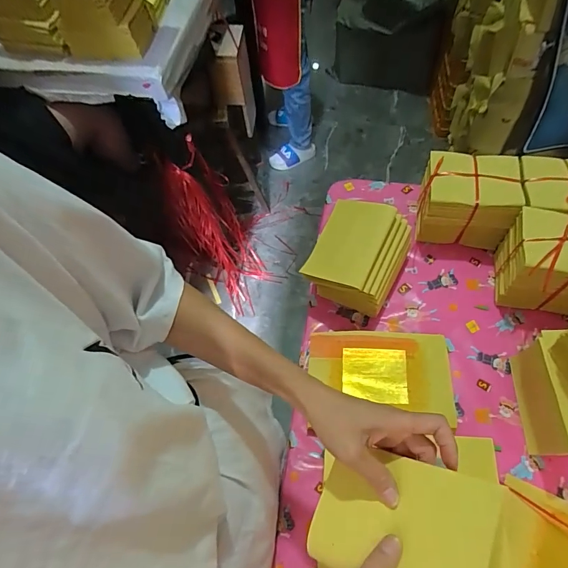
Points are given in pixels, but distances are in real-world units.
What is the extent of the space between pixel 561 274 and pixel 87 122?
1.184 m

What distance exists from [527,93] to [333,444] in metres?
1.318

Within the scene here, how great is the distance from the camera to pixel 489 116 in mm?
1239

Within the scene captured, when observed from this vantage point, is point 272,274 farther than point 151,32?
Yes

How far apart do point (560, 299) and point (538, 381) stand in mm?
152

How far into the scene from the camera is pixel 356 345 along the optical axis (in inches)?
23.88

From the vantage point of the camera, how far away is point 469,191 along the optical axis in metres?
0.628

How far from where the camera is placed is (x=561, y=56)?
966 mm

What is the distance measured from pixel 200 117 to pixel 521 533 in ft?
4.871

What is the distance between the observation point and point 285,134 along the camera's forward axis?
212.3cm

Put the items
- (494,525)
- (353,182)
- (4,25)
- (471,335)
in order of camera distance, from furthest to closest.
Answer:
(4,25)
(353,182)
(471,335)
(494,525)

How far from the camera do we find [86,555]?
199 mm

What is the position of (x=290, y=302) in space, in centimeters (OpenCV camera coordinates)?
(4.4, 8.7, 161.0)

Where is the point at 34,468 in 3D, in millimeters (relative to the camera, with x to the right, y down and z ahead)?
(-112, 86, 183)

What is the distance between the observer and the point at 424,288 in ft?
2.220

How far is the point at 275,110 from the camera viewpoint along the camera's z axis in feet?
6.392

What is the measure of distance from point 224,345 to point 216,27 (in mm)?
1365

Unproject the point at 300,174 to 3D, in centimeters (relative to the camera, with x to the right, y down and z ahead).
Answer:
(9.9, -50.5, 184.6)

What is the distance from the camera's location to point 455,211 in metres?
0.636

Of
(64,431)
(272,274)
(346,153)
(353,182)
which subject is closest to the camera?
(64,431)

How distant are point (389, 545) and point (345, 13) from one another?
2283 millimetres

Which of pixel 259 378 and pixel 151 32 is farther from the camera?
pixel 151 32

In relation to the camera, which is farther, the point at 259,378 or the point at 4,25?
the point at 4,25
